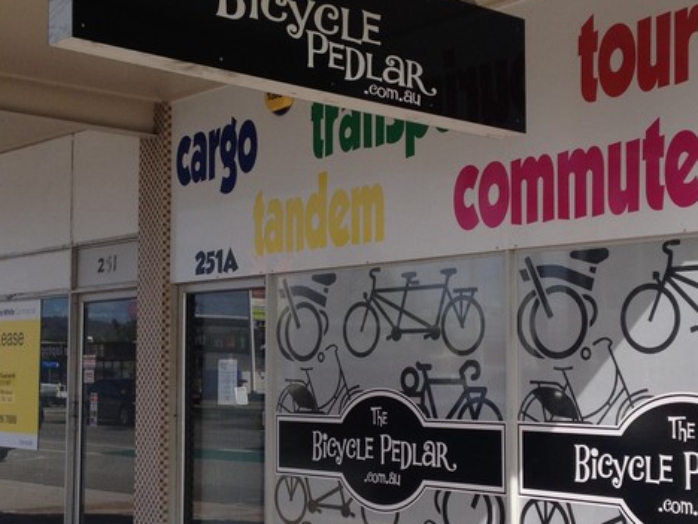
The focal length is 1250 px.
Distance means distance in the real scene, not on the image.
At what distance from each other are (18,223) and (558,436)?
602 centimetres

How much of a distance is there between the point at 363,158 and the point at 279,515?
2.30 meters

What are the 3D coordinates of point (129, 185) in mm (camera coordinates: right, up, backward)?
(-1661, 573, -9424)

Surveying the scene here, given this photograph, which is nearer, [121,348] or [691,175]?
[691,175]

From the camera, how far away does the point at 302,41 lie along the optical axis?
494 cm

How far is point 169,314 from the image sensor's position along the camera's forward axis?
347 inches

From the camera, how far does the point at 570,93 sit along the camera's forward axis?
249 inches

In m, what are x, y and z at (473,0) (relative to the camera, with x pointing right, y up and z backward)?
(0.66, 1.38, -6.73)

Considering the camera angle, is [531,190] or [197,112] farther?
[197,112]

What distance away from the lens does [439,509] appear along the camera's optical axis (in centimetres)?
685

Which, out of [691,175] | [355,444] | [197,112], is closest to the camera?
[691,175]

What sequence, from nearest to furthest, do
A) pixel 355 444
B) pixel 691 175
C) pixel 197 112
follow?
pixel 691 175
pixel 355 444
pixel 197 112

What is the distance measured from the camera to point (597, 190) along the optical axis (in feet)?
20.2

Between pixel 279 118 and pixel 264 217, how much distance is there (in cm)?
63

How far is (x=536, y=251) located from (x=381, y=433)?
4.94 ft

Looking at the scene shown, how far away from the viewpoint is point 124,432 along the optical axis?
9350 mm

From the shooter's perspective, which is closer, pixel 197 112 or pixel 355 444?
pixel 355 444

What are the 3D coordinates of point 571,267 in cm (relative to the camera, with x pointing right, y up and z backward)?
(111, -3, -631)

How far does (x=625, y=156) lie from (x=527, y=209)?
2.02 feet

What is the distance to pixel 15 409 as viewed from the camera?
34.8ft

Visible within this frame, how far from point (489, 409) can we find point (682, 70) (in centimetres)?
199

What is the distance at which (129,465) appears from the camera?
9.25 metres

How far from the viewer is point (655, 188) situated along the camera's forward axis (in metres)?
5.93
